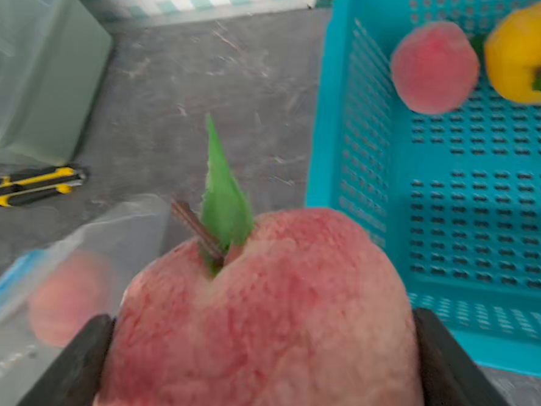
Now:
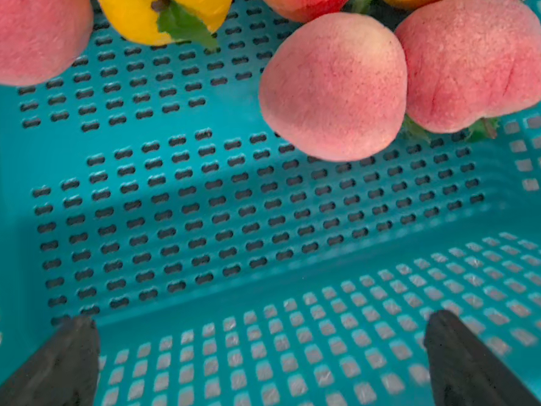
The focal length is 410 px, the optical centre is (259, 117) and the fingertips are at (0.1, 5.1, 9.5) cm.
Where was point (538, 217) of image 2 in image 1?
out of view
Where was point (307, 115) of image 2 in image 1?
out of view
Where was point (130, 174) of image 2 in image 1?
[482, 190]
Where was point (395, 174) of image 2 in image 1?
out of view
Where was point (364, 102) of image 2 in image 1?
out of view
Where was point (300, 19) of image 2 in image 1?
out of view
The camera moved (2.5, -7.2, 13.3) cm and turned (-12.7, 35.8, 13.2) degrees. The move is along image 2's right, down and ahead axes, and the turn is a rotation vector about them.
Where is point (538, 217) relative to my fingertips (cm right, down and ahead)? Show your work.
In image 1: out of view, so can't triangulate
Depth ~ 22.9 cm
Right of the camera ~ 15.7 cm
Down from the camera ~ 5.2 cm
Offset = (right, down, depth) - fingertips = (15.7, 5.2, 22.9) - (0.1, 5.1, 9.5) = (15.6, 0.1, 13.4) cm
Would closing now pinch that exact spot? no
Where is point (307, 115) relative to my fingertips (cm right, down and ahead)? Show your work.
In image 1: out of view, so can't triangulate
Depth ~ 19.4 cm
Right of the camera = (x - centre x) * depth / focal length = (307 - 259) * 19.4 / 410 = 2.3 cm
Down from the camera = (y - centre y) * depth / focal length = (115 - 117) * 19.4 / 410 = -0.1 cm
Offset = (right, down, depth) - fingertips = (2.3, -0.1, 19.4) - (0.1, 5.1, 9.5) = (2.2, -5.2, 9.9) cm
Would closing now pinch that exact spot? no
